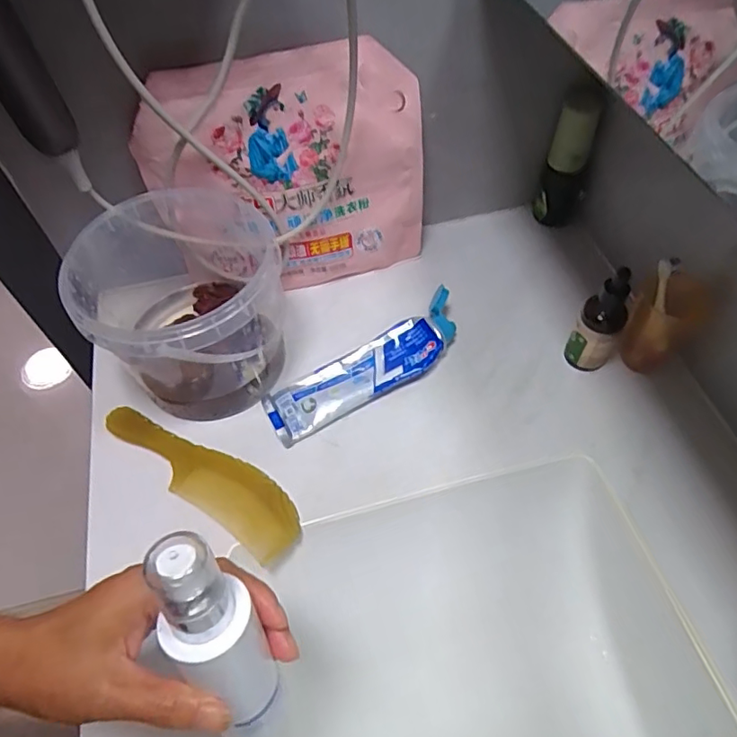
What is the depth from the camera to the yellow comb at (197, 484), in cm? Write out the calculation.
Opposite edges: (118, 407), (293, 548)
Actual span across the view ≈ 18.9 cm
Span in the image = √((293 − 118)² + (548 − 407)²) = 225 px
Focal length ≈ 560 px
Depth = focal length × actual span ÷ span in the image = 560 × 18.9 ÷ 225 = 47.0 cm
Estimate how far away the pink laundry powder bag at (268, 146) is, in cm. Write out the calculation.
Opposite edges: (129, 150), (422, 150)
Actual span across the view ≈ 26.8 cm
Span in the image = 422 − 129 = 293 px
Depth = focal length × actual span ÷ span in the image = 560 × 26.8 ÷ 293 = 51.2 cm
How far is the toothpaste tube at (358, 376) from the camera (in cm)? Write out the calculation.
Opposite edges: (274, 432), (450, 318)
Actual span across the view ≈ 19.0 cm
Span in the image = √((450 − 274)² + (432 − 318)²) = 210 px
Depth = focal length × actual span ÷ span in the image = 560 × 19.0 ÷ 210 = 50.7 cm
